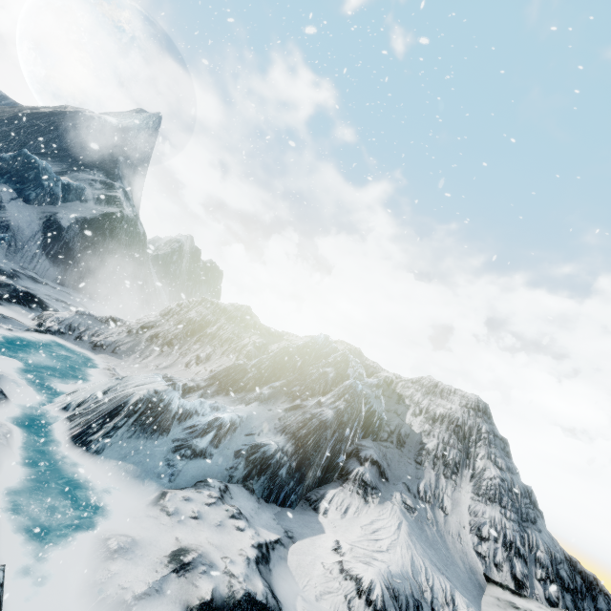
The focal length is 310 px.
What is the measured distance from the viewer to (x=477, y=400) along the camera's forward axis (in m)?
12.4

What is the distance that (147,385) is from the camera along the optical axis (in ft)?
25.0

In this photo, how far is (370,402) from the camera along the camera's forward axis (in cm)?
1174

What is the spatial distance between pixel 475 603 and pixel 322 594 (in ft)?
13.3

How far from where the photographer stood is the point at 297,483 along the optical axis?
797cm

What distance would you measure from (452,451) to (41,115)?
202 feet

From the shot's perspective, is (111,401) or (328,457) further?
(328,457)

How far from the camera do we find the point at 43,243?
2798cm

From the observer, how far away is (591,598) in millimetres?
8414

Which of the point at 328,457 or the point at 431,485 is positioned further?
the point at 431,485

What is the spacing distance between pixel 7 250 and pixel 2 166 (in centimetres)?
1046

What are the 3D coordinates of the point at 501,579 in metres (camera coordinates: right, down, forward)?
(4.94, 6.91, 7.69)

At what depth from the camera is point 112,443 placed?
608cm

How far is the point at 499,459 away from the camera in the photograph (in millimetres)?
10625

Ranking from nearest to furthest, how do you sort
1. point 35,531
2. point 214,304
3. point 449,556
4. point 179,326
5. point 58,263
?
point 35,531 < point 449,556 < point 179,326 < point 214,304 < point 58,263

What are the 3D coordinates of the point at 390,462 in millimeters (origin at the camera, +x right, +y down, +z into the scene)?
(2786, 5121, 9961)

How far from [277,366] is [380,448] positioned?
4773mm

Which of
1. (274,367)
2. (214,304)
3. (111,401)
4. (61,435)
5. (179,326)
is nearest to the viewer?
(61,435)

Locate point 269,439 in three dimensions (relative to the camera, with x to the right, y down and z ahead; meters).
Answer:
(-1.02, 3.82, 8.70)

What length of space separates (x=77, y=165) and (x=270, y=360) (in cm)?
4827

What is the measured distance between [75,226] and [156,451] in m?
34.2

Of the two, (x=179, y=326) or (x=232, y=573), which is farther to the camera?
(x=179, y=326)

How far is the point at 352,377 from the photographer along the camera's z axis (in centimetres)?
1290
